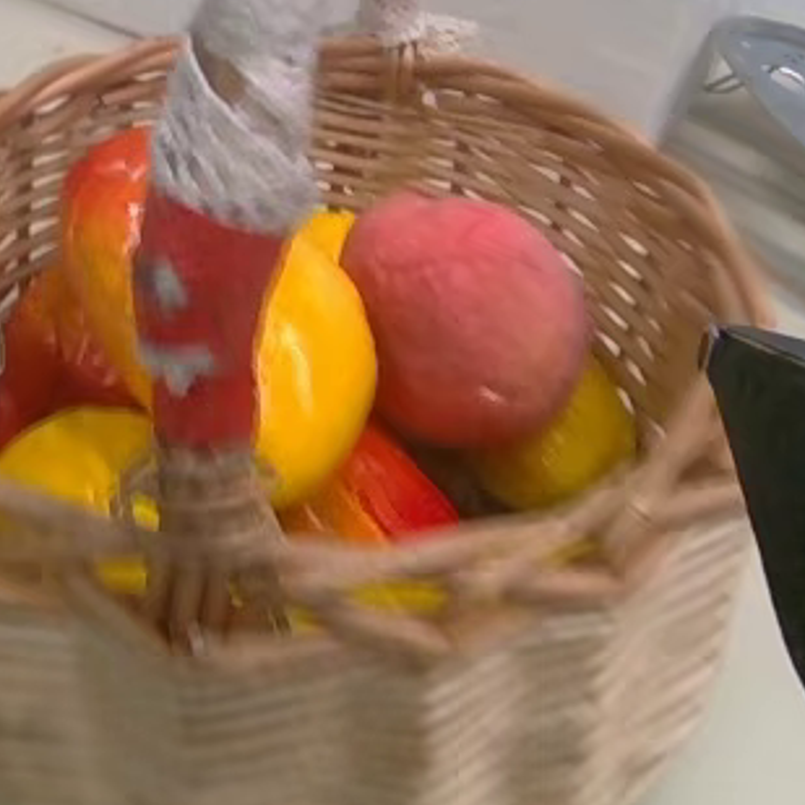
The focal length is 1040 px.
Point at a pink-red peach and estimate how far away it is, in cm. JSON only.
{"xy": [475, 300], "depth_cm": 22.5}
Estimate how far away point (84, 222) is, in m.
0.230
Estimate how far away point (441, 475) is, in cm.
24.4
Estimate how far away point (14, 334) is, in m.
0.241
